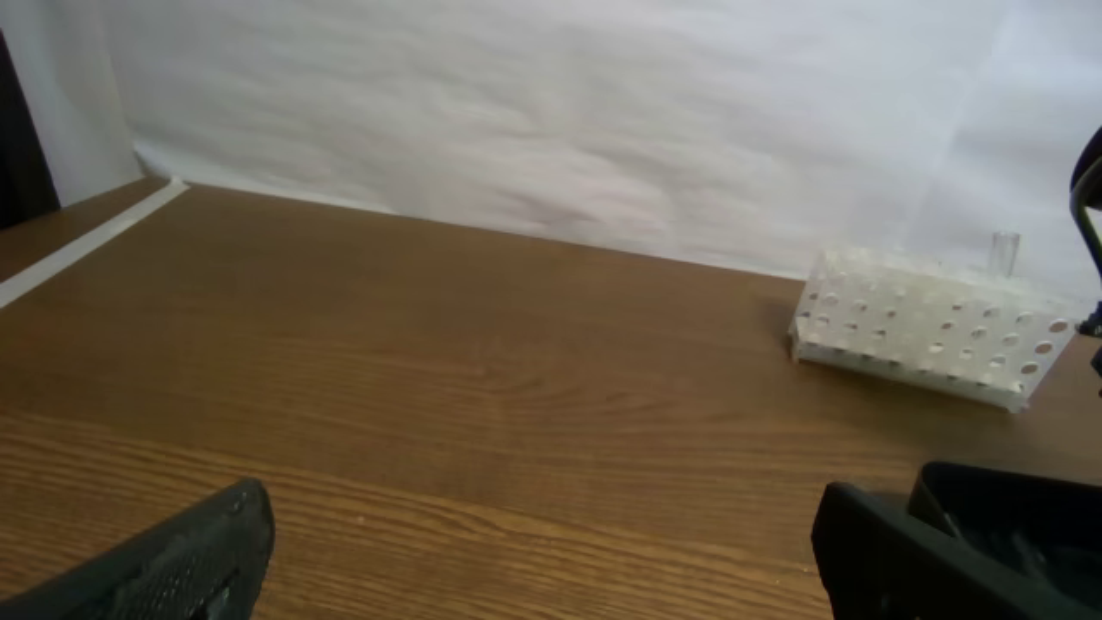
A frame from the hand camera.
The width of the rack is 10 cm.
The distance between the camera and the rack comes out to 43 cm.
